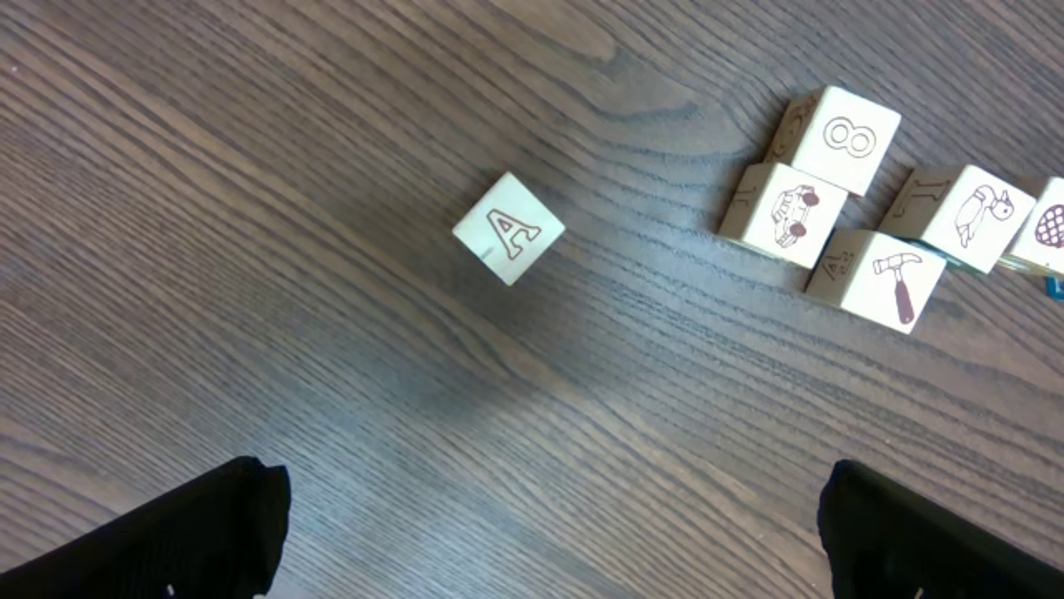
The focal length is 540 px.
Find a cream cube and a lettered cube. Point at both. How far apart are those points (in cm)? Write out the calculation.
Cream cube: at (785, 208), depth ≈ 19.2 cm
Lettered cube: at (507, 230), depth ≈ 19.3 cm
Difference in the image plane ≈ 10.0 cm
Depth difference = 19.3 - 19.2 = 0.1 cm
Distance = sqrt(difference in the image plane^2 + depth difference^2) = sqrt(10.0^2 + 0.1^2) = 10.0 cm
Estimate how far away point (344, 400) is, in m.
0.24
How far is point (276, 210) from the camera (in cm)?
22.1
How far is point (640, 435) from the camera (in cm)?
24.0
